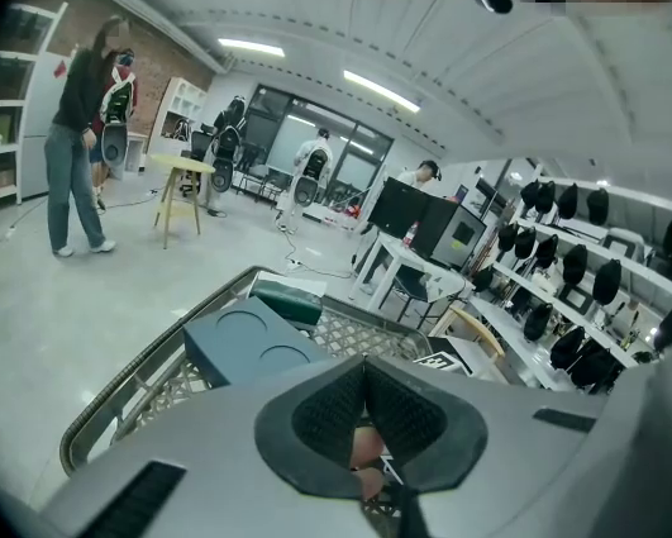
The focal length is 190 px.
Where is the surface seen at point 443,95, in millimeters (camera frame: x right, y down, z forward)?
(1379, -2357, 1760)

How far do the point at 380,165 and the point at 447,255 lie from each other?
3638mm

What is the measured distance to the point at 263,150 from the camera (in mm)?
4014

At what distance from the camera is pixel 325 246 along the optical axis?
3.05 meters

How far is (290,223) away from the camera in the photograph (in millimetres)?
3010

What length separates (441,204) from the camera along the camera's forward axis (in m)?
1.25

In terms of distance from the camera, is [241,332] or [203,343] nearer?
[203,343]

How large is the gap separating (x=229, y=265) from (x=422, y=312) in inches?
87.96

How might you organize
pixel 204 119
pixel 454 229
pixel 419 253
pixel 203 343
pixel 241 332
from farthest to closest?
pixel 204 119
pixel 419 253
pixel 454 229
pixel 241 332
pixel 203 343

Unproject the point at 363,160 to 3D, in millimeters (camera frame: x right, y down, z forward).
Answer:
(608, -2558, 4057)

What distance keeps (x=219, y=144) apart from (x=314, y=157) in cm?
126.5

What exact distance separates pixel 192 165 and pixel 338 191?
3428 millimetres

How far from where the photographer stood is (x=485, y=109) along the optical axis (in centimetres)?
162.4

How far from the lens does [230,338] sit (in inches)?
10.45

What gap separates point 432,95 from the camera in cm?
178.8

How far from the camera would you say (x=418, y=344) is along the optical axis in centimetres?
55.3

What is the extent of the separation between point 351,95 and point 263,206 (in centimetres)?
304.1

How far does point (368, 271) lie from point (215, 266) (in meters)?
1.43

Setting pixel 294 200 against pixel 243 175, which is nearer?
pixel 294 200

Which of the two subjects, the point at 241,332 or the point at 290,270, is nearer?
the point at 241,332

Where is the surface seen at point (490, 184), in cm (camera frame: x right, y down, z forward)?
(413.0, -232.0, 391.4)

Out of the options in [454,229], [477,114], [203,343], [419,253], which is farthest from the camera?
[477,114]

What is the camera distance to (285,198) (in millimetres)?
3692
